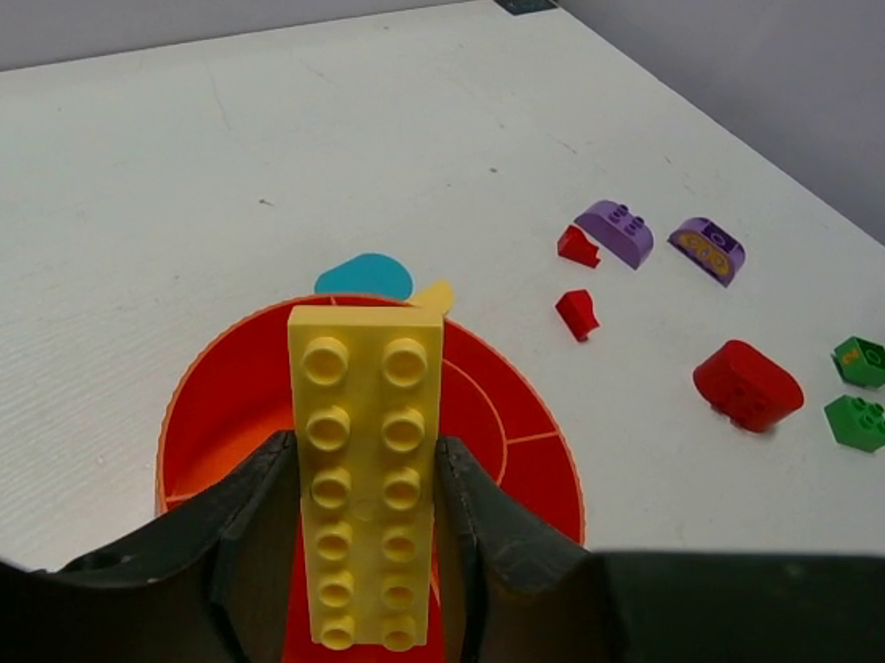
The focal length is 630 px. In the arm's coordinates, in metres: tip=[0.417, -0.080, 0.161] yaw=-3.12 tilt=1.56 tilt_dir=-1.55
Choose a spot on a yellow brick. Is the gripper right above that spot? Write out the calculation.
Yellow brick: at (365, 363)
Going straight down, the gripper lands at: (368, 447)
Error right in the picture: about -0.007 m
Error up in the picture: about 0.006 m
Picture right, in the arm's axes = (cos(yaw), sin(yaw)) = (cos(-3.12), sin(-3.12)) = (-1.000, -0.022)
Picture up, in the arm's axes = (-sin(yaw), cos(yaw)) = (0.022, -1.000)
Move = error right * picture right + error up * picture up = -0.007 * (-1.000, -0.022) + 0.006 * (0.022, -1.000) = (0.007, -0.006) m
Goal = tip + move = (0.417, -0.080) + (0.007, -0.006) = (0.424, -0.086) m
Distance to move = sqrt(0.007^2 + (-0.006)^2) = 0.009 m
Lined up (within 0.02 m)? 0.009 < 0.02, so yes
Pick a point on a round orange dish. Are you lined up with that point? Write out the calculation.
Round orange dish: at (234, 395)
Going straight down, the gripper lands at: (368, 447)
Error right in the picture: about -0.033 m
Error up in the picture: about 0.073 m
Picture right, in the arm's axes = (cos(yaw), sin(yaw)) = (cos(-3.12), sin(-3.12)) = (-1.000, -0.022)
Picture up, in the arm's axes = (-sin(yaw), cos(yaw)) = (0.022, -1.000)
Move = error right * picture right + error up * picture up = -0.033 * (-1.000, -0.022) + 0.073 * (0.022, -1.000) = (0.035, -0.072) m
Goal = tip + move = (0.417, -0.080) + (0.035, -0.072) = (0.452, -0.152) m
Distance to move = sqrt(0.035^2 + (-0.072)^2) = 0.080 m
Lined up (within 0.02 m)? 0.080 >= 0.02, so no
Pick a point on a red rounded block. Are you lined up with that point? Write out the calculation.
Red rounded block: at (738, 379)
Going straight down, the gripper lands at: (368, 447)
Error right in the picture: about 0.282 m
Error up in the picture: about 0.179 m
Picture right, in the arm's axes = (cos(yaw), sin(yaw)) = (cos(-3.12), sin(-3.12)) = (-1.000, -0.022)
Picture up, in the arm's axes = (-sin(yaw), cos(yaw)) = (0.022, -1.000)
Move = error right * picture right + error up * picture up = 0.282 * (-1.000, -0.022) + 0.179 * (0.022, -1.000) = (-0.278, -0.185) m
Goal = tip + move = (0.417, -0.080) + (-0.278, -0.185) = (0.139, -0.265) m
Distance to move = sqrt((-0.278)^2 + (-0.185)^2) = 0.334 m
Lined up (within 0.02 m)? 0.334 >= 0.02, so no
